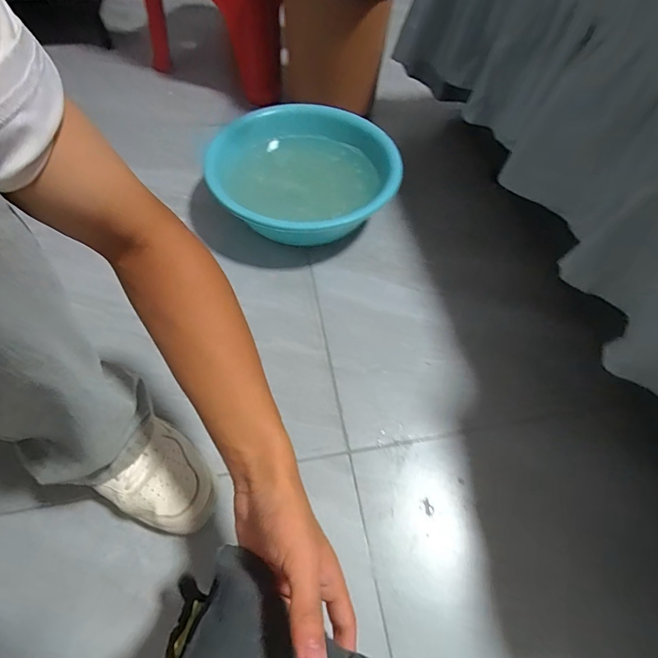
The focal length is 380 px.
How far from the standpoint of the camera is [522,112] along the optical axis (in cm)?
62.8

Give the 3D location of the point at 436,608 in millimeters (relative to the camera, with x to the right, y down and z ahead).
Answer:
(125, 323, 445)

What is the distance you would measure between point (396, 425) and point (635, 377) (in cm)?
29.3

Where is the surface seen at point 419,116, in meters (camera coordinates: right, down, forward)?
(0.243, -0.572, 1.034)

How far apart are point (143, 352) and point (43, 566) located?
28.9cm

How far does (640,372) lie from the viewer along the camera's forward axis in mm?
438

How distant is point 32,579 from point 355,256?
645 millimetres

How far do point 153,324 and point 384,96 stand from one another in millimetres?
1011

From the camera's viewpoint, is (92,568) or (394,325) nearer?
(92,568)

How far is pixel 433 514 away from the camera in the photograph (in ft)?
1.638

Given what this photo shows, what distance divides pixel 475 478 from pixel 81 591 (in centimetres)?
50.0

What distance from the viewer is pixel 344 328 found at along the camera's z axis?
0.641 m

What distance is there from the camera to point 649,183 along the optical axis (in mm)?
437

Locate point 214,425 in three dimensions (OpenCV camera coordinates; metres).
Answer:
(-0.094, 0.080, 0.319)

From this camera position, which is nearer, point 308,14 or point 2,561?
point 2,561

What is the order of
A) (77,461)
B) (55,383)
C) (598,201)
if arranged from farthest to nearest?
(598,201)
(77,461)
(55,383)

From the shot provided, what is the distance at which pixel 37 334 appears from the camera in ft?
0.782

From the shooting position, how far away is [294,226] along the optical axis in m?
0.630

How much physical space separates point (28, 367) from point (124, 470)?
0.825 ft

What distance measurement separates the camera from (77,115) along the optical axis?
267 mm

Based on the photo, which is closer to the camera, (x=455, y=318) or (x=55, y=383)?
(x=55, y=383)

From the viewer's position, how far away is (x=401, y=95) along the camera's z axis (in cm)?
102.1

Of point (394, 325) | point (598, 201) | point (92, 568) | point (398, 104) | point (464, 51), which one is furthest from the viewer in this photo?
point (398, 104)
